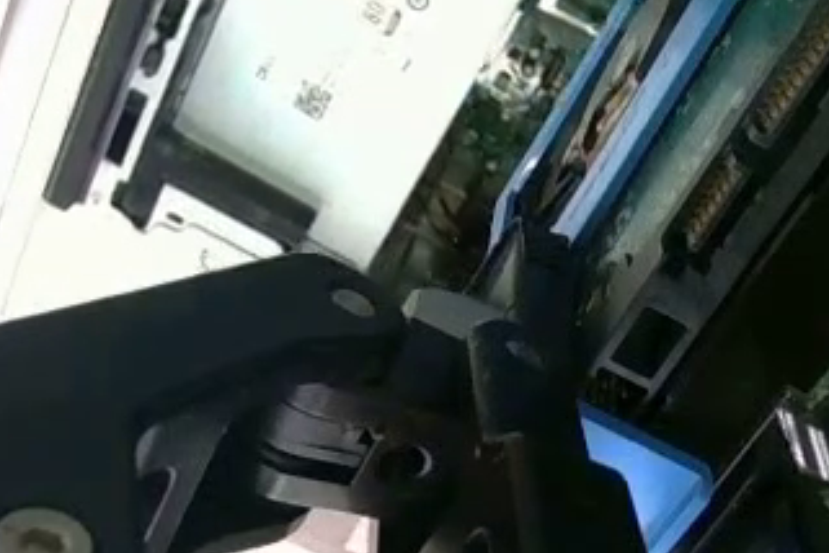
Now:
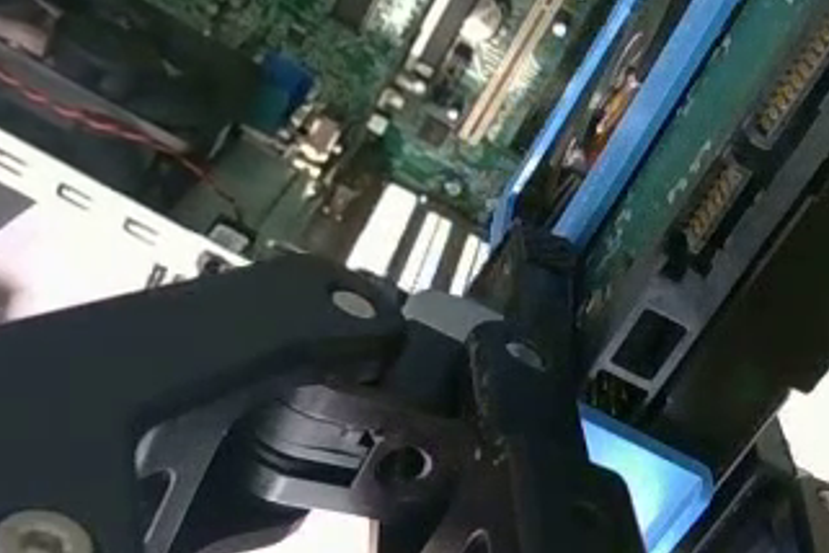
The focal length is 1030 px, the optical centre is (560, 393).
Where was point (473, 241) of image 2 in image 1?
[813, 433]
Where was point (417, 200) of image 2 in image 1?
hidden
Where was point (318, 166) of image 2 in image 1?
hidden
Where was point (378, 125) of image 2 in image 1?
hidden
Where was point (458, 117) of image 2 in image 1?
hidden
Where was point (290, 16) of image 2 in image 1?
hidden
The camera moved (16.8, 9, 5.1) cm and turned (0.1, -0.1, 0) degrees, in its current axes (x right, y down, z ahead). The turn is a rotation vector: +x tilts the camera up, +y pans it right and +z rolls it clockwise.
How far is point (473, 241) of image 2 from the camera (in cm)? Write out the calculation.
Match in image 1: (813, 433)
Lens distortion: small
With the camera's turn undone = (813, 433) rotated by (-0.1, 0.1, 0) degrees = (815, 435)
Parallax in x = 815 − 473 = 342 px
Pixels from centre = 815 − 560 = 255 px
Depth = (focal length × move right − pixels from centre × move ahead) / parallax = (1030 × 16.8 − 255 × 5.1) / 342 = (17304 − 1300.5) / 342 = 16003.5 / 342 = 46.8 cm
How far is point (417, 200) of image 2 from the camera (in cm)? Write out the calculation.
Match in image 1: hidden, so can't triangulate
Depth ≈ 47.2 cm
